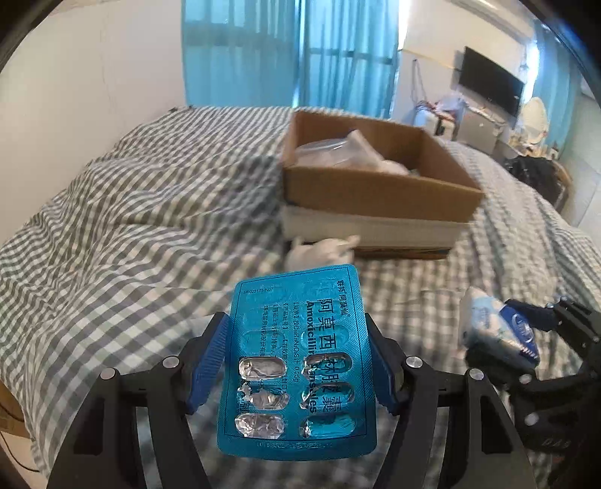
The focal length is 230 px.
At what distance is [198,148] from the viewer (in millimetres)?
397

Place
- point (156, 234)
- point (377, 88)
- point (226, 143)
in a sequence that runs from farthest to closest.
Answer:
point (377, 88)
point (226, 143)
point (156, 234)

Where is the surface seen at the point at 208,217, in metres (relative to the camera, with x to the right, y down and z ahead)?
(-0.100, -0.048, 0.261)

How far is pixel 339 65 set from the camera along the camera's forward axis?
1545 mm

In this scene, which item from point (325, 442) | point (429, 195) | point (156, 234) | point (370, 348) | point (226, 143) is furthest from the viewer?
point (226, 143)

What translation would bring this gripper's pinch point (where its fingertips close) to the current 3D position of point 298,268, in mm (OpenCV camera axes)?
(6, -25, 82)

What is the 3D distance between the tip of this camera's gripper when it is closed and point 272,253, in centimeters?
11.5

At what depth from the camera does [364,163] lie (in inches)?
10.97

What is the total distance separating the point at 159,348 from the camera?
0.417ft

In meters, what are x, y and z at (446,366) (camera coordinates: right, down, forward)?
(0.142, 0.099, 0.160)

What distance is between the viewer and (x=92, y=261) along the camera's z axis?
208 millimetres

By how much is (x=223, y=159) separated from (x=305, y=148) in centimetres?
18.6

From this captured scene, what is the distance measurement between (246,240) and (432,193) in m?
0.192

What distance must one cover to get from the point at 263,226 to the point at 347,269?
0.166 m

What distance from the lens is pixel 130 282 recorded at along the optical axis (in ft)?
0.520

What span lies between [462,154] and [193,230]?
0.625 metres

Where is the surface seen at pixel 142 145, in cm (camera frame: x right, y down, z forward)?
(-34.8, -26.0, 40.9)

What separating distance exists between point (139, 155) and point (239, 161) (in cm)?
24.5

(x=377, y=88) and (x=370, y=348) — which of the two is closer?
(x=370, y=348)

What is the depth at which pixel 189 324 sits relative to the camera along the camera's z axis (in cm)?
15.9

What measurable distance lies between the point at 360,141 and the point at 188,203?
0.241 meters

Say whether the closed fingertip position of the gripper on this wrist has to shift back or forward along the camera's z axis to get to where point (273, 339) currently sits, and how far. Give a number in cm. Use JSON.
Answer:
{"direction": "back", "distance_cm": 3.4}

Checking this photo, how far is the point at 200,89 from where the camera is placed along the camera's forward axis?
74.1 cm

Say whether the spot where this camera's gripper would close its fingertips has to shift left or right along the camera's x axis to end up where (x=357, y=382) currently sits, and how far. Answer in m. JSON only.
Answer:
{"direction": "right", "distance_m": 0.025}

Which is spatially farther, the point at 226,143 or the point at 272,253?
the point at 226,143

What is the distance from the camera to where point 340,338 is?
90 millimetres

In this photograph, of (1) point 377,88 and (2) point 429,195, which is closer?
(2) point 429,195
